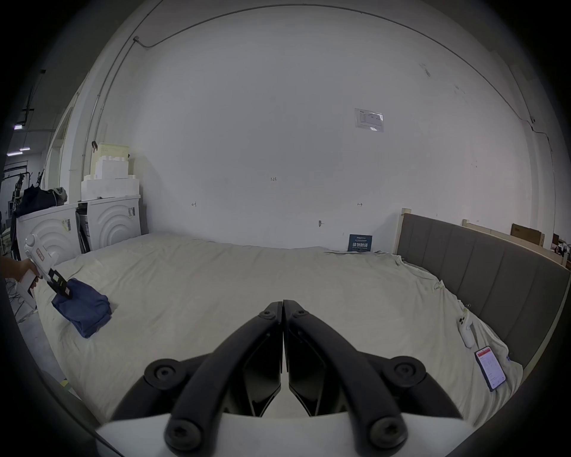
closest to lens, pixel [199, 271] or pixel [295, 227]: pixel [199, 271]
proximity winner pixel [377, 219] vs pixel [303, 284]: pixel [303, 284]
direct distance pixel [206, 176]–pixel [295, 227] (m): 0.775
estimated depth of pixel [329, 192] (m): 1.098
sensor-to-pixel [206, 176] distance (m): 1.152
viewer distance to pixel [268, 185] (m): 1.126
